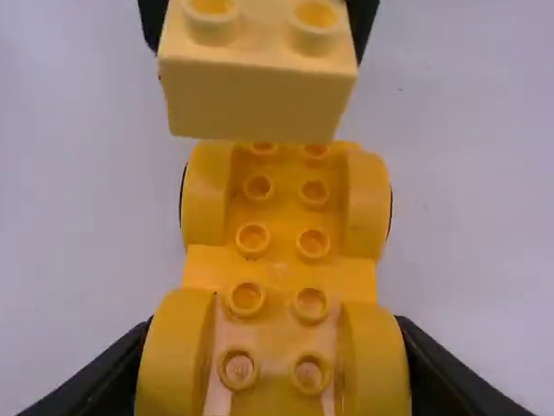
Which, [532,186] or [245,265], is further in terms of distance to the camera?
[532,186]

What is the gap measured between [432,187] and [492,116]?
55 millimetres

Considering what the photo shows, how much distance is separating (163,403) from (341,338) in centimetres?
4.0

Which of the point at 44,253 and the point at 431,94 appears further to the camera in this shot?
the point at 431,94

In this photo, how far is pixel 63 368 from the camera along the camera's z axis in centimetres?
9.8

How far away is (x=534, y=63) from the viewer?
0.19 m

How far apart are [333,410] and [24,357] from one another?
8.4cm

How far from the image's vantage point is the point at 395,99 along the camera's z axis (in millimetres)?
163

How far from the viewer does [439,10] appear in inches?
8.00

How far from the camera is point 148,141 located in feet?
0.45

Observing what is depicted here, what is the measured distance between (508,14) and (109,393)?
0.26 metres

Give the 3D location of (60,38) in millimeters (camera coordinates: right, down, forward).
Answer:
(-97, -76, 161)

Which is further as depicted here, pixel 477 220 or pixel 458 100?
pixel 458 100

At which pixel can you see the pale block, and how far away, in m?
[254,95], 0.062 m

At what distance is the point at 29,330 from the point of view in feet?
0.33

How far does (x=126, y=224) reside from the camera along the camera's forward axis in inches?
4.74

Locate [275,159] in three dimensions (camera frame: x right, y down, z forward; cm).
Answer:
(-0.1, -1.4, 10.7)

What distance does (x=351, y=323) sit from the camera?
0.260 ft
